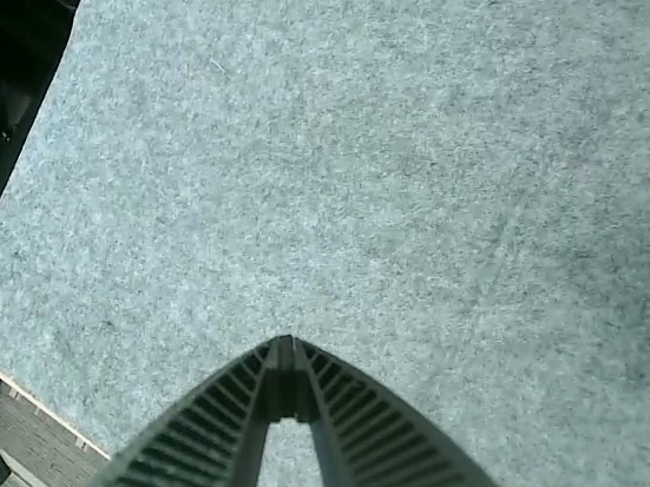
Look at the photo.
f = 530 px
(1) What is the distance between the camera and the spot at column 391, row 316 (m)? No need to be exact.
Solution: 0.32
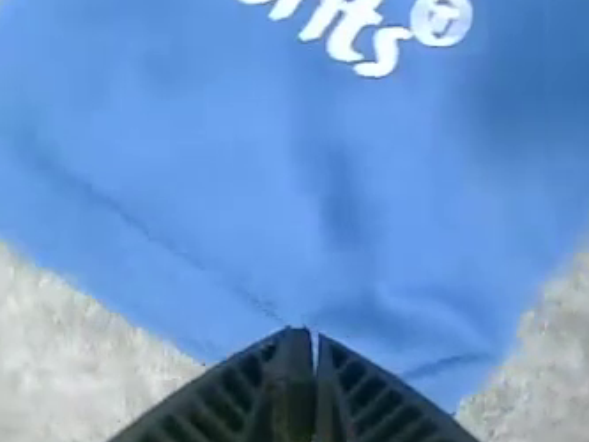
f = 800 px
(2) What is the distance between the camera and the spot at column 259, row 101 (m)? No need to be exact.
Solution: 0.20
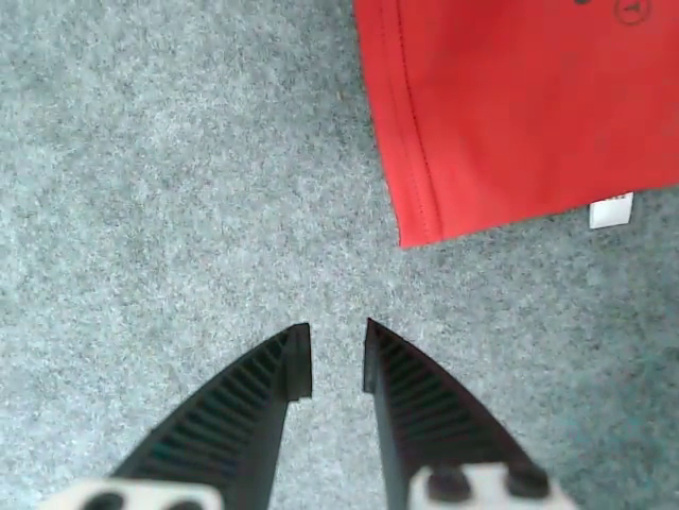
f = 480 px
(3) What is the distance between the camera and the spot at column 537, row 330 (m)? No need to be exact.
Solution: 0.21
